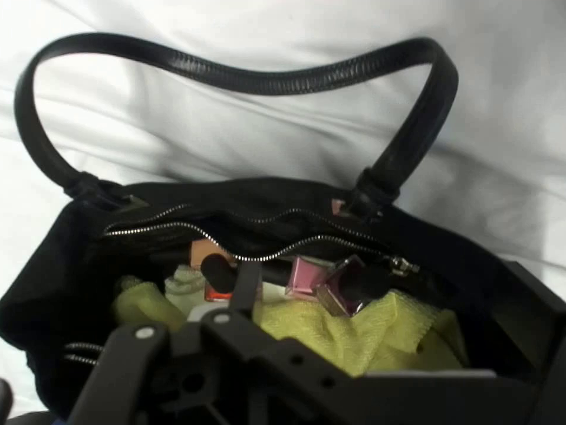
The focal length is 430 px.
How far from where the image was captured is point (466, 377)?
9.5cm

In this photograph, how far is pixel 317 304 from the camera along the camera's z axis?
0.30 metres

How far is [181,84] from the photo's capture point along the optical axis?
29.9 cm

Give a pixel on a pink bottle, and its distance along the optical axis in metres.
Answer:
(306,277), 0.290 metres

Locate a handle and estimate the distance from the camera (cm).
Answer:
(271, 79), 27.6 cm

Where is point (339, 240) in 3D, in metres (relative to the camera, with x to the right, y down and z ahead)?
(0.033, 0.017, 0.255)

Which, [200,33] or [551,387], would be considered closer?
[551,387]

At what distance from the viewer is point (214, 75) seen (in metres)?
0.29

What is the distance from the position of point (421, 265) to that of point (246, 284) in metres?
0.13

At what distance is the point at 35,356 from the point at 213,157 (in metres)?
0.16

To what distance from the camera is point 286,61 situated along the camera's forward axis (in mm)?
272

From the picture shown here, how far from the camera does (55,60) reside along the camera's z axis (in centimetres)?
31.7

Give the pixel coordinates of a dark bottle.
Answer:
(344,287)

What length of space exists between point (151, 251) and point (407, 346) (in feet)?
0.64

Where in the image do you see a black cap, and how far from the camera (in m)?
[219,272], 0.279 m

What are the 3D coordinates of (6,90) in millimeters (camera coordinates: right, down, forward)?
(-213, -94, 342)

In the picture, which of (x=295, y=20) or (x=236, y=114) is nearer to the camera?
(x=295, y=20)

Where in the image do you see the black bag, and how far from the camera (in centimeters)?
(50, 283), 25.4 centimeters

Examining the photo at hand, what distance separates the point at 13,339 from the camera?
9.35 inches

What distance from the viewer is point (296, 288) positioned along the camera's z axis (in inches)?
11.60

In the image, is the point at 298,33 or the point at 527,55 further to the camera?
the point at 298,33

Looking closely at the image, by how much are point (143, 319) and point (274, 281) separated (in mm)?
108
